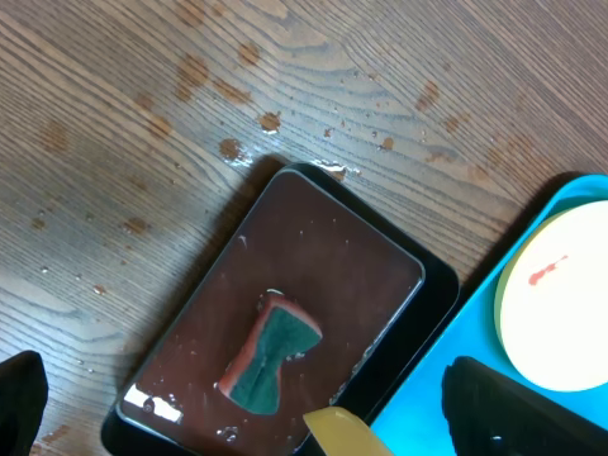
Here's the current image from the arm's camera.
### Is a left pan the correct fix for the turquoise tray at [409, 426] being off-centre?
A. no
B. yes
A.

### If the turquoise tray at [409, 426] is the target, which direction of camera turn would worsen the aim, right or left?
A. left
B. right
A.

